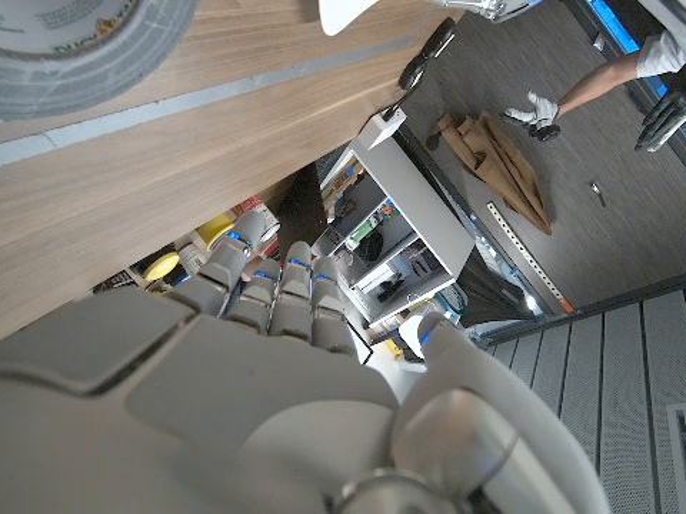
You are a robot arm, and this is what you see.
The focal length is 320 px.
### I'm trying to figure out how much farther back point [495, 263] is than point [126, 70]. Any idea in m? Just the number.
1.87

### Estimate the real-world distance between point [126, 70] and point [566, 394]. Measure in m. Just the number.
1.98

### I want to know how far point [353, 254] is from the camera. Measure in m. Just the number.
2.34

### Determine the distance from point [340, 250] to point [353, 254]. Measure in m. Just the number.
0.10

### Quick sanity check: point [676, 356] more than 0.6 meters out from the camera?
Yes.

